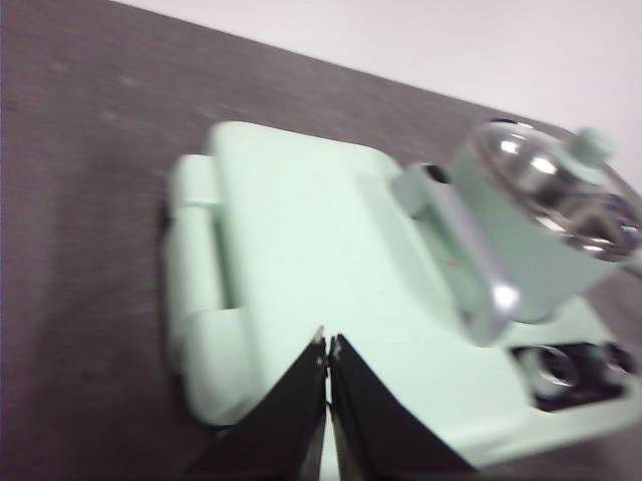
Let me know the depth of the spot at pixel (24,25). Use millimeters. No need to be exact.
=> 467 mm
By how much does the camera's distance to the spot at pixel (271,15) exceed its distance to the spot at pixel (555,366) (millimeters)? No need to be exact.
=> 352 mm
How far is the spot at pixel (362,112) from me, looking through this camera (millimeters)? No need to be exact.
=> 664 mm
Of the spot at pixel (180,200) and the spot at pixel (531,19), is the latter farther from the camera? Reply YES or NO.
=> YES
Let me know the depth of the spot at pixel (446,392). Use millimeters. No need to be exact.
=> 239 mm
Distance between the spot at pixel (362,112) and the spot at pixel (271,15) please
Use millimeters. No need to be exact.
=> 195 mm
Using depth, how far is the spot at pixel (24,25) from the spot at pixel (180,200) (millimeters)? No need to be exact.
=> 345 mm
